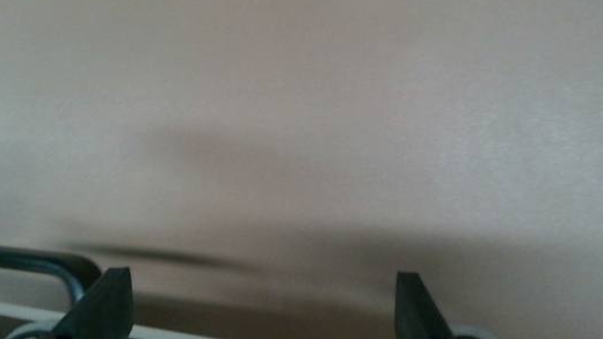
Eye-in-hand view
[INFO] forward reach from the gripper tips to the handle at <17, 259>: 0.10 metres
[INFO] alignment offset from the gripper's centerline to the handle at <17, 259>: Left: 0.15 metres / down: 0.04 metres
